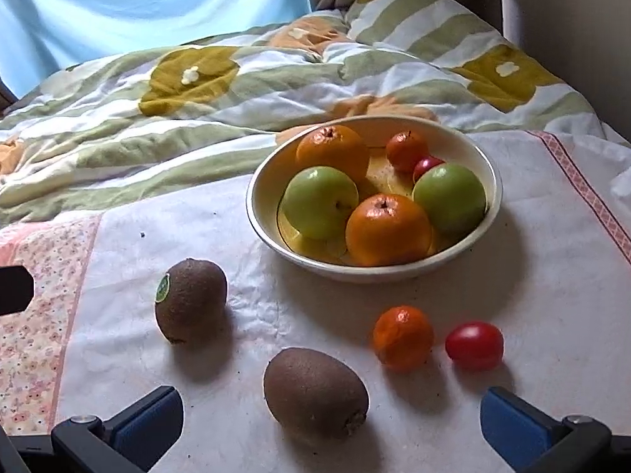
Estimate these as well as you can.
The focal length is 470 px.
From the camera's viewpoint, would 'go right of the red tomato seen at (475, 345)' be a good hint for finding the plain kiwi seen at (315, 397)?
No

To approach the red tomato seen at (475, 345), should a gripper at the image's centre head right or left in the picture?
Right

